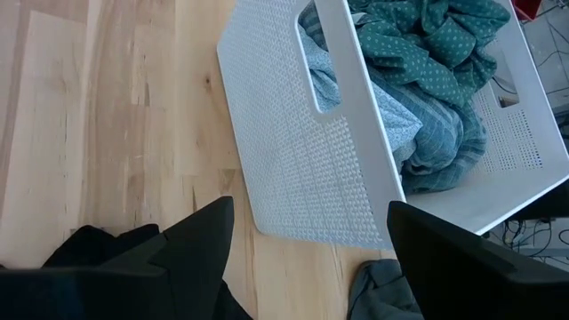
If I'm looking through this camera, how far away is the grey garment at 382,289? 405 mm
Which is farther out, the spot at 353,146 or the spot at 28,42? The spot at 28,42
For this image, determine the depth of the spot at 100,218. 264 mm
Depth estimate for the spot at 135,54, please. 321 mm
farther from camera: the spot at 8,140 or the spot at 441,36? The spot at 441,36
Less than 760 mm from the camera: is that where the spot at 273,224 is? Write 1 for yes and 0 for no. 1
